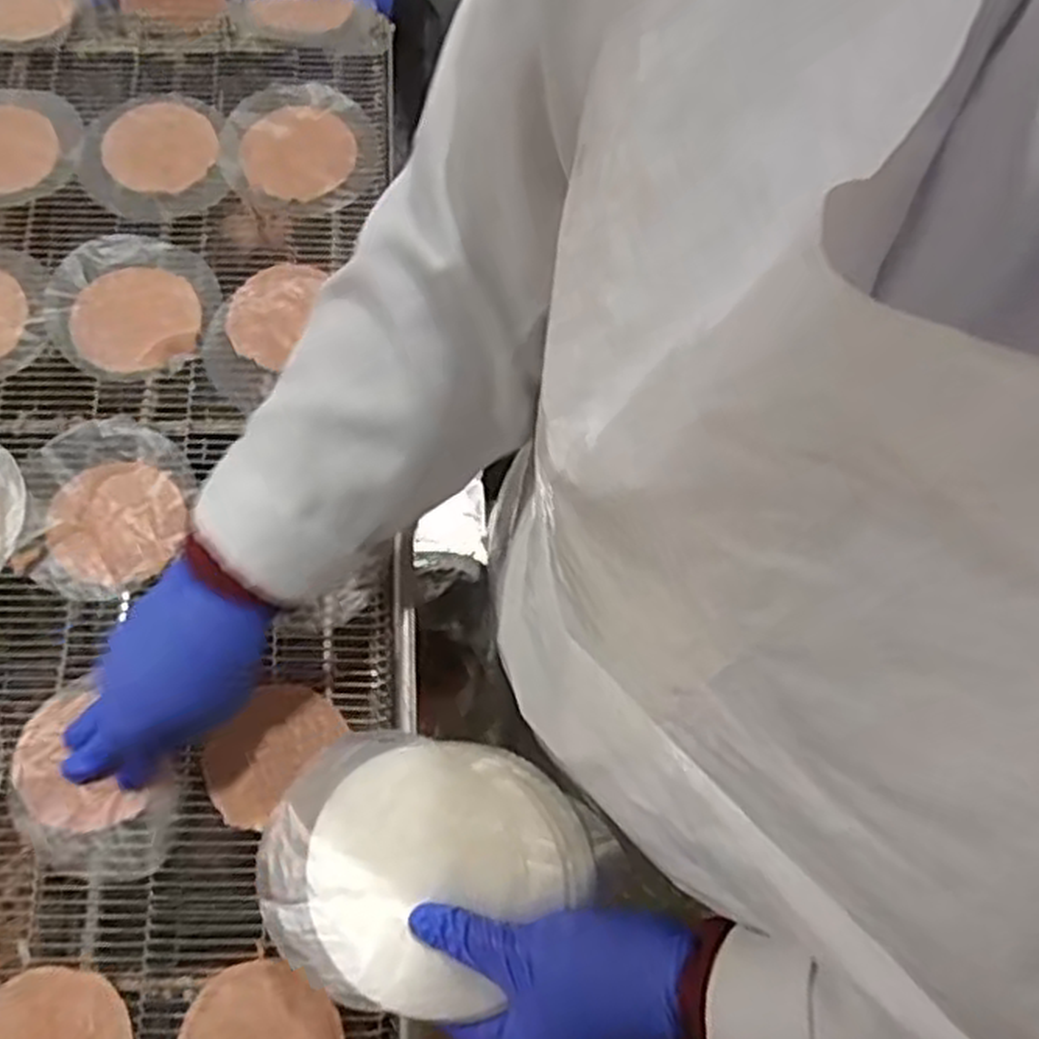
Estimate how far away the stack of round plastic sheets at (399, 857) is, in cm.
42.2
